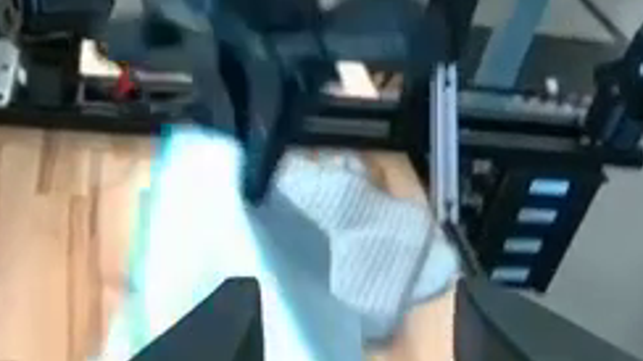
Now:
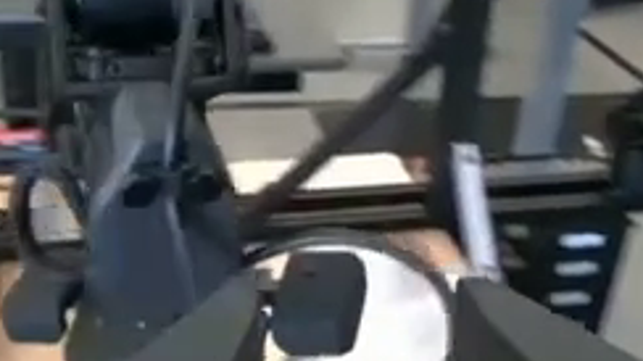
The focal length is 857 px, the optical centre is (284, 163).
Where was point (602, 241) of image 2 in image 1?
[566, 191]
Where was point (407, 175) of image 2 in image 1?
[374, 89]
